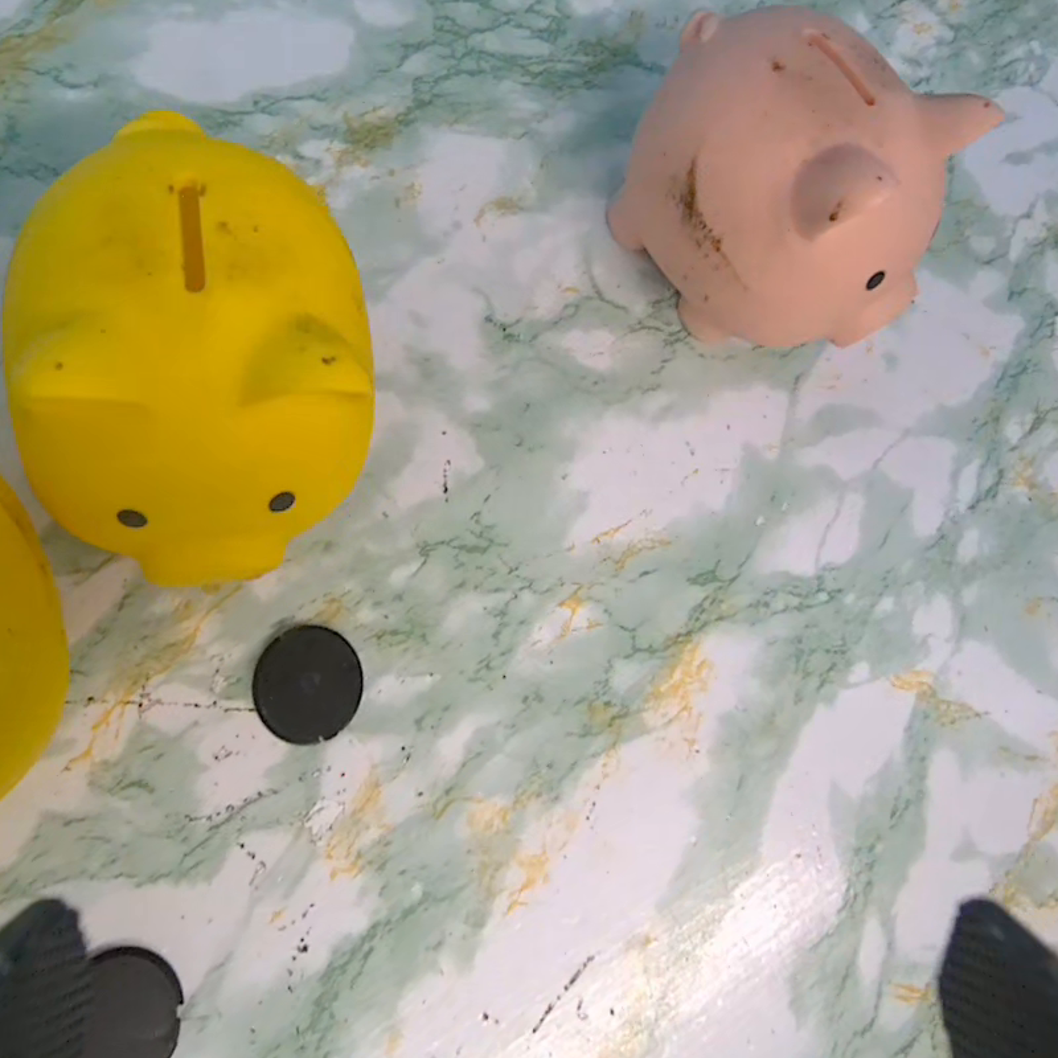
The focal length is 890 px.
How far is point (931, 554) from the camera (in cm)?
37.2
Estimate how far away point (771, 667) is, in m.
0.339
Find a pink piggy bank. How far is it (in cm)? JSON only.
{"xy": [787, 175], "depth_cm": 28.6}
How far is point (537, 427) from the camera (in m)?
0.340
